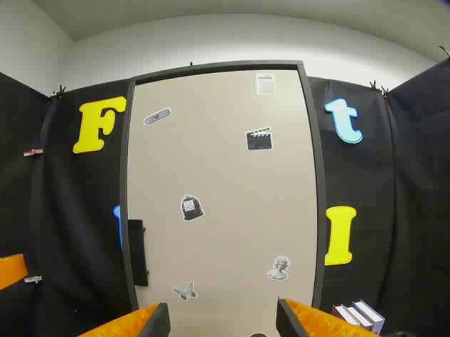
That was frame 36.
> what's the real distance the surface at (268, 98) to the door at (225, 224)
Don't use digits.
twenty-six centimetres
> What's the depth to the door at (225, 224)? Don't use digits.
thirty-five centimetres
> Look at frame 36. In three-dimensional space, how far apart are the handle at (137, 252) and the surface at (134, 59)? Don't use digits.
one hundred thirty-five centimetres
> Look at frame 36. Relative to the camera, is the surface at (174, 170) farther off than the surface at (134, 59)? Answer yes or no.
no
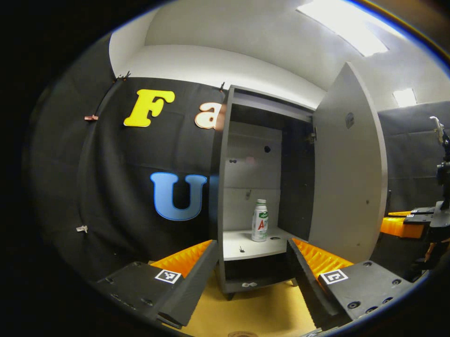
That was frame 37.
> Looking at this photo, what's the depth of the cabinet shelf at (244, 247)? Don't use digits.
fifty centimetres
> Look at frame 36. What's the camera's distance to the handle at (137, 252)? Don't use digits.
thirty-four centimetres
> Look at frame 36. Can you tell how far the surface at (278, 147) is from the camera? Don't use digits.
thirty-seven centimetres
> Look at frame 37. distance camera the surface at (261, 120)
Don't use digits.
sixty-seven centimetres
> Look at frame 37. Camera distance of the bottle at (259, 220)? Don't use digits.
fifty-eight centimetres
